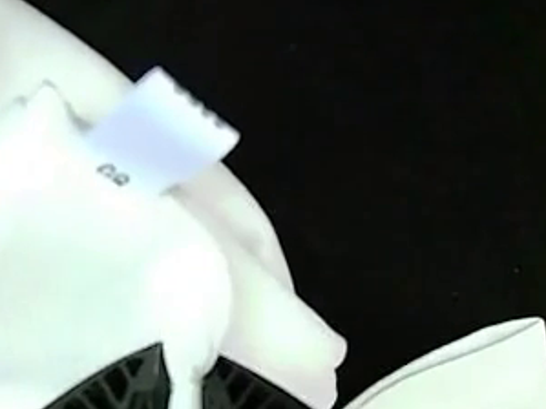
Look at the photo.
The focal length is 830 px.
> From this vantage point, how far off is the spot at (x=0, y=17)?
Maybe 155 mm.
> Find the depth of the spot at (x=196, y=380).
The spot at (x=196, y=380) sits about 135 mm away.
> How far into the scene is the spot at (x=475, y=302), counting from the camera?
About 193 mm from the camera.
> what depth is the spot at (x=504, y=309) at
194 mm or so.
> Please report the distance between the lens and the spot at (x=402, y=333).
Approximately 196 mm.
> distance from the spot at (x=0, y=17) to the spot at (x=402, y=333)?
I'd say 112 mm.
> Guess how far the spot at (x=110, y=406) is from the lens.
Roughly 113 mm.
